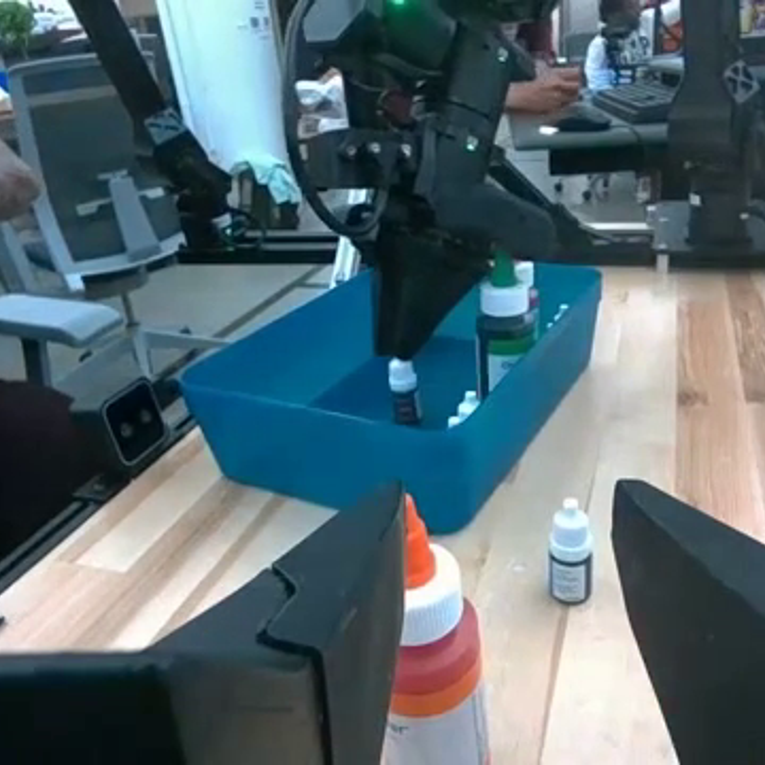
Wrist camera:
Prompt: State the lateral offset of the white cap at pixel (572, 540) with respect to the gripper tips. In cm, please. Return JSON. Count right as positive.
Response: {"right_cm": 4.5}

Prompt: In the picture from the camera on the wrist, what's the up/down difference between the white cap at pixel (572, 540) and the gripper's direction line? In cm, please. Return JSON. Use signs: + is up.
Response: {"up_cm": -11.0}

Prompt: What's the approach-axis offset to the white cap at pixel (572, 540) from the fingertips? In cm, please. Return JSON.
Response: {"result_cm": 15.8}

